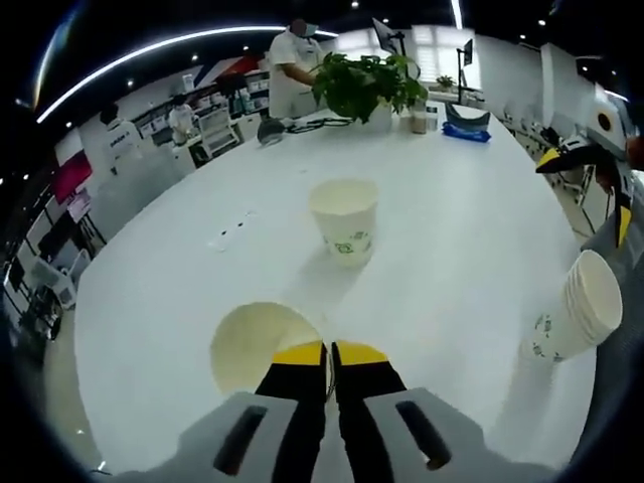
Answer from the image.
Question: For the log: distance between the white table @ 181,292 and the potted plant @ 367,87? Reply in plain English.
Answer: Going straight from the white table @ 181,292 to the potted plant @ 367,87 covers 66.3 centimeters.

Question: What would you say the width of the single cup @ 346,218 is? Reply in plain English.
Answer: The single cup @ 346,218 measures 6.0 centimeters across.

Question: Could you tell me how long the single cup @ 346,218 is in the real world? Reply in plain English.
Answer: In the real world, the longest dimension of the single cup @ 346,218 is about 9.6 centimeters.

